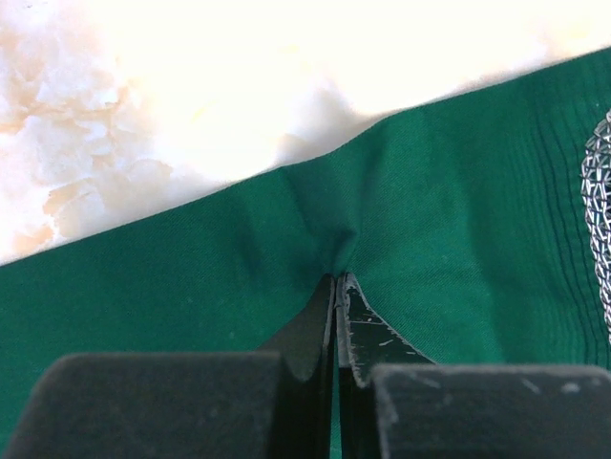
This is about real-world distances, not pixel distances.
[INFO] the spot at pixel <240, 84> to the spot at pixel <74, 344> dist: 4.3 in
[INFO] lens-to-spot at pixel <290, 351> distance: 3.1 in
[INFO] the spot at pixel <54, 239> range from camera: 5.9 in
